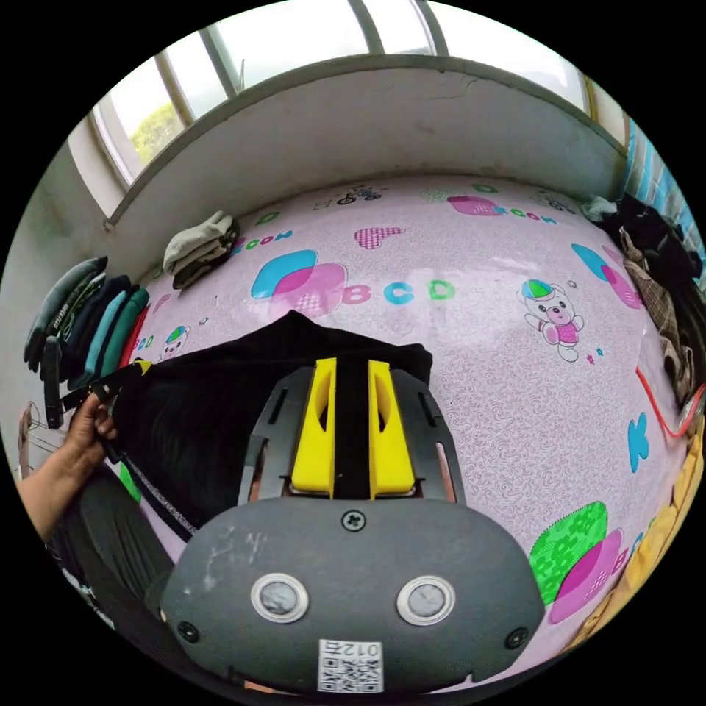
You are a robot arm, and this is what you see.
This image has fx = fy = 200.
closer to viewer point x=462, y=253 vs point x=257, y=290: Point x=462, y=253.
farthest of point x=198, y=207 and point x=440, y=215: Point x=198, y=207.
distance point x=409, y=317 to point x=506, y=415: 6.5 inches.
point x=399, y=259 z distance from camera: 12.5 inches.
point x=506, y=415 observed depth: 7.0 inches.
point x=409, y=317 observed depth: 10.2 inches.
straight-line distance point x=198, y=207 to point x=257, y=290: 29.0 inches.
